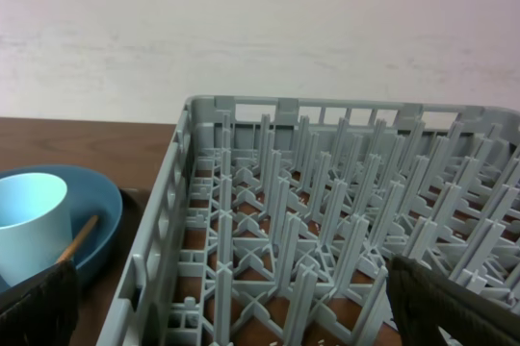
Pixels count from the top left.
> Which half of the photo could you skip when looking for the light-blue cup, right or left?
right
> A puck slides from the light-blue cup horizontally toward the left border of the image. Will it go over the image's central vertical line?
no
